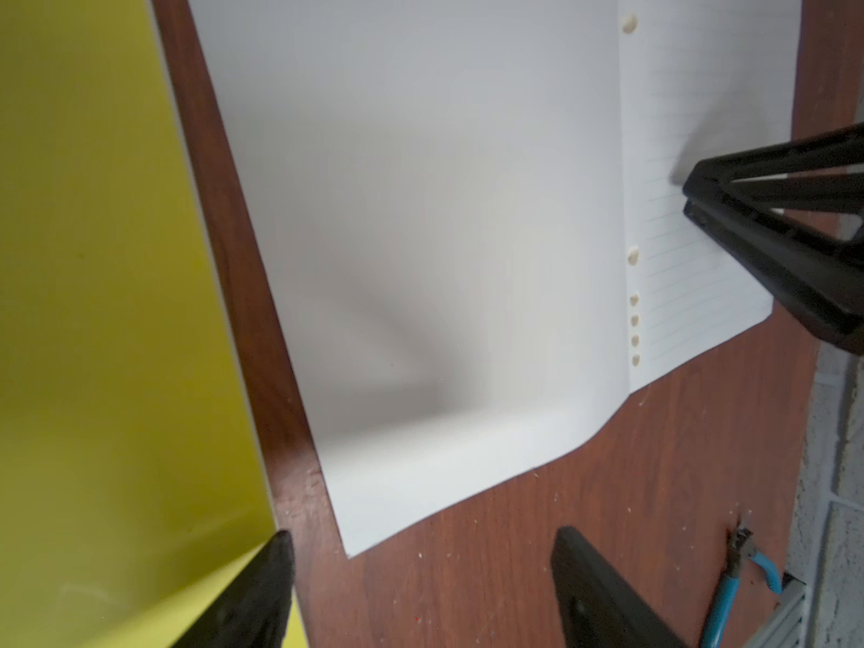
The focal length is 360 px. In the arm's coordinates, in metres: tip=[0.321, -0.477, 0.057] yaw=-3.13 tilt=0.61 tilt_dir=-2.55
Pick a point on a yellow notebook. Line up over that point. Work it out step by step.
Yellow notebook: pixel (96, 516)
Spot straight below the gripper: (379, 472)
Error right in the picture ≈ -0.073 m
Error up in the picture ≈ 0.009 m (measured in the arm's xy plane; from this camera angle, the point appears below the landing spot)
Picture right, in the arm's axes = (cos(yaw), sin(yaw)) = (cos(-3.13), sin(-3.13)) = (-1.000, -0.012)
Picture up, in the arm's axes = (-sin(yaw), cos(yaw)) = (0.012, -1.000)
Move = error right · picture right + error up · picture up = -0.073 · (-1.000, -0.012) + 0.009 · (0.012, -1.000) = (0.073, -0.008) m
New position = tip + move = (0.321, -0.477) + (0.073, -0.008) = (0.394, -0.485) m
Distance to move = √(0.073² + (-0.008)²) = 0.073 m
Lined up before the move (within 0.02 m)? 0.073 ≥ 0.02, so no
